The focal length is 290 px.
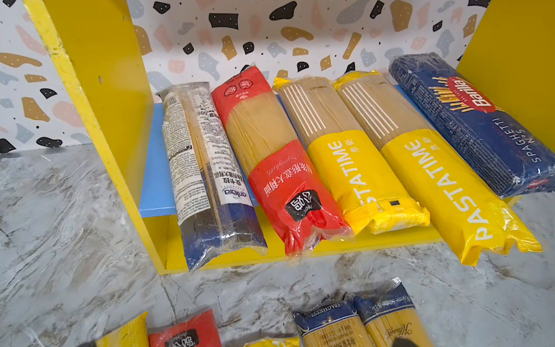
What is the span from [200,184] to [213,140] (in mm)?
62

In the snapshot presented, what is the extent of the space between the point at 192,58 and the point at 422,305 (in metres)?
0.543

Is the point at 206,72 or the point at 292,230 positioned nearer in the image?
the point at 292,230

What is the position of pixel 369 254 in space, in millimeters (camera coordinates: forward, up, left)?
(462, -120, -139)

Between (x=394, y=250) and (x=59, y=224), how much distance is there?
548mm

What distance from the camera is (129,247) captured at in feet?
1.414

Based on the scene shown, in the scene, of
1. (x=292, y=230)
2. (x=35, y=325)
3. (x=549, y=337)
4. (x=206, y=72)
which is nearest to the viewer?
(x=292, y=230)

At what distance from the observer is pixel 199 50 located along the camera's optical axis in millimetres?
553

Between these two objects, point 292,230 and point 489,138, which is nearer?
point 292,230

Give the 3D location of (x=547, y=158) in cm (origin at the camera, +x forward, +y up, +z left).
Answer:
(33.8, 1.3, -27.9)

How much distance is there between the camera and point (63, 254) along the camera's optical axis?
41.3 cm

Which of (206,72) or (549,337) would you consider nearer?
(549,337)

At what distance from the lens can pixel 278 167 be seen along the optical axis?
1.015 ft

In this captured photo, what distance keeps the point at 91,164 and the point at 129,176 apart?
33.5cm

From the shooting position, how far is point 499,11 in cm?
43.9

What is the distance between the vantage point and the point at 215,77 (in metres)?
0.597

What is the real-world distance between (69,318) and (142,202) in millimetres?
203

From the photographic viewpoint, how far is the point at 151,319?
363 mm

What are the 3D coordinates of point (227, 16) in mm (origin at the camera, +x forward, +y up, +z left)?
(529, 258, 94)

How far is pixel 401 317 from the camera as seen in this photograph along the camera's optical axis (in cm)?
37.0

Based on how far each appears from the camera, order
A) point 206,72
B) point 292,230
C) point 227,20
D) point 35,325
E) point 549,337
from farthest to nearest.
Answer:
point 206,72
point 227,20
point 549,337
point 35,325
point 292,230

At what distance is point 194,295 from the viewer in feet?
1.284

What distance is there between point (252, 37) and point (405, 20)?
0.999 ft
